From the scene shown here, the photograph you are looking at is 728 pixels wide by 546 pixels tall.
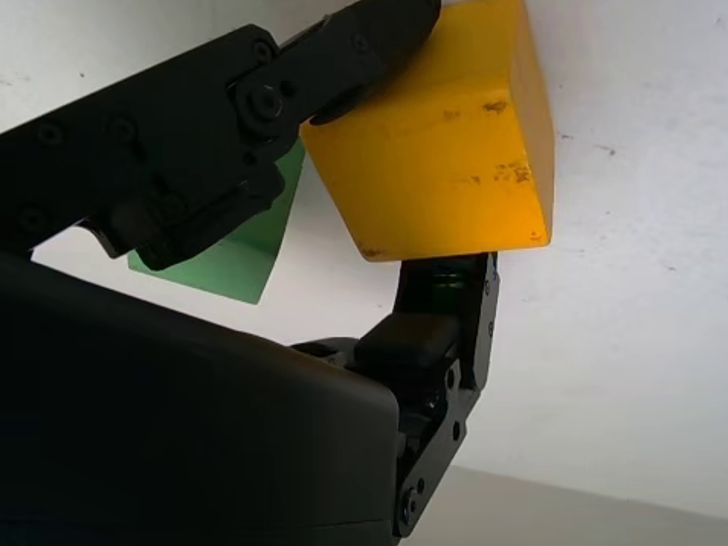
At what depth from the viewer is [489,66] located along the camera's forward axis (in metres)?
0.110

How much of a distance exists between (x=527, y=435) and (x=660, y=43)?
1.155ft

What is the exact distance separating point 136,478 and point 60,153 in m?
0.039

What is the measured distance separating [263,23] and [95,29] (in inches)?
2.17

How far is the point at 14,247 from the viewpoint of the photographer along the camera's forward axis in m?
0.068

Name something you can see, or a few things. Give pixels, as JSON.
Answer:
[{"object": "green block", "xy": [235, 256]}]

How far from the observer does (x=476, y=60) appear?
113mm

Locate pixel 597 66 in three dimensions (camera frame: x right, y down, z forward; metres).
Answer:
(0.065, -0.057, 0.164)

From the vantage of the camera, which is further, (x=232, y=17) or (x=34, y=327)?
(x=232, y=17)

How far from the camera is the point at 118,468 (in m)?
0.060

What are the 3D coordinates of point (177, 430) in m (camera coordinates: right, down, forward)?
(-0.020, 0.017, 0.065)

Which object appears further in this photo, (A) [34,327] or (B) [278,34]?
(B) [278,34]

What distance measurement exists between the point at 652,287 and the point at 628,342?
0.056 m

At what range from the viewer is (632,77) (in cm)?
16.6

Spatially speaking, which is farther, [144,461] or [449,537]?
[449,537]

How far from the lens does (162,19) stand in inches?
6.71

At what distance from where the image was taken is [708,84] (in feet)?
0.541

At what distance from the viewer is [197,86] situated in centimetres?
8.3
